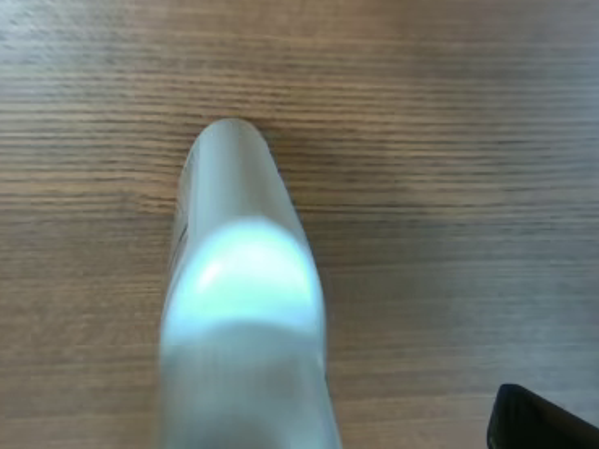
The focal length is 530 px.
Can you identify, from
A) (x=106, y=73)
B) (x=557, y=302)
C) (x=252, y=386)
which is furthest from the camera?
(x=557, y=302)

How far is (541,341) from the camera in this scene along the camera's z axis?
22.9 centimetres

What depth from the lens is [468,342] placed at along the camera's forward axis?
0.224 metres

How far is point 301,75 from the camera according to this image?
171 mm

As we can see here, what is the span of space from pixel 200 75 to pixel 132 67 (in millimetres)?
22

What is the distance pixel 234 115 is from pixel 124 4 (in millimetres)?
48

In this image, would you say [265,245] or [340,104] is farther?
[340,104]

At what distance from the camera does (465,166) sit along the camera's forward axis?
19.1 cm

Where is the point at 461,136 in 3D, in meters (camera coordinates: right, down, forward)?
(0.055, -0.030, 0.187)

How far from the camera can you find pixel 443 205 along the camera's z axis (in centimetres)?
19.7

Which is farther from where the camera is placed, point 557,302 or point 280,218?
point 557,302

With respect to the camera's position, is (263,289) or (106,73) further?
(106,73)

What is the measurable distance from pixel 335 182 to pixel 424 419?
121mm

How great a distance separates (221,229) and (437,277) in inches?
5.47

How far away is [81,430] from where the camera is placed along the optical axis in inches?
8.67

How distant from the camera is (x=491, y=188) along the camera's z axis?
196 millimetres

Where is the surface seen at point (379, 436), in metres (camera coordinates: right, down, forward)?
(0.035, 0.095, 0.241)

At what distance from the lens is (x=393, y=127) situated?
18.2 cm

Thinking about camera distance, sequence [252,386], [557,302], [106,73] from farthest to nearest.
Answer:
1. [557,302]
2. [106,73]
3. [252,386]

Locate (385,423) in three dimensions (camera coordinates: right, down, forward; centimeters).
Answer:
(3.7, 8.8, 23.8)

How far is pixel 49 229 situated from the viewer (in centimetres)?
18.1

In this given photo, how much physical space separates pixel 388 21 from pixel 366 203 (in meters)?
0.061

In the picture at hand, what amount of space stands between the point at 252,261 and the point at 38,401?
0.174m
